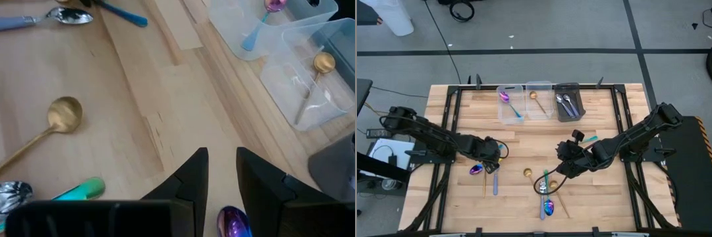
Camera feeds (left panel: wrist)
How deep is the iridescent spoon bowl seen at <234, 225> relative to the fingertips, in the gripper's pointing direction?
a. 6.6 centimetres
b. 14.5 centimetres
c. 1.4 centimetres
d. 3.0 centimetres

a

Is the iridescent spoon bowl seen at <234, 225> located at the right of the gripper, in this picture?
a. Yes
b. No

a

